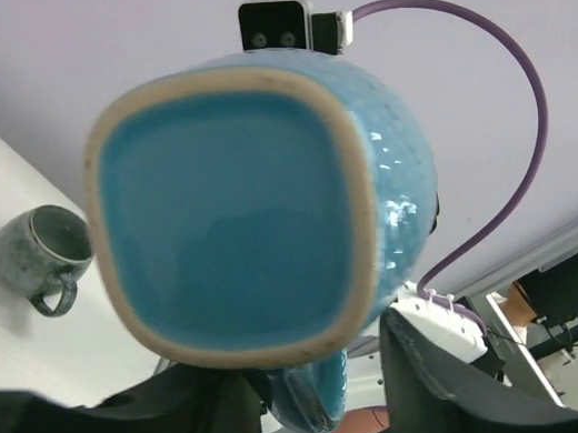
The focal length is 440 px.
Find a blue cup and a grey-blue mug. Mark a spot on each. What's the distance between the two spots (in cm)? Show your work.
Blue cup: at (262, 183), depth ≈ 7.5 cm
Grey-blue mug: at (40, 255), depth ≈ 45.8 cm
Gap across the image ≈ 28.7 cm
Depth gap = 45.8 − 7.5 = 38.3 cm
Total distance = √(gap across the image² + depth gap²) = √(28.7² + 38.3²) = 47.9 cm
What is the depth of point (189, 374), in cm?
8.8
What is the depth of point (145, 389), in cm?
8.1
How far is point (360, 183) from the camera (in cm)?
7.2
